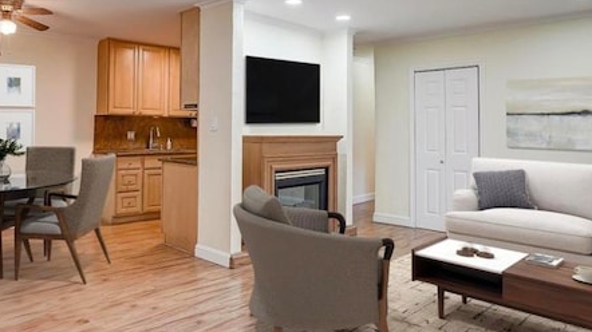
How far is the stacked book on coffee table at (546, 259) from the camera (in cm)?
287.8
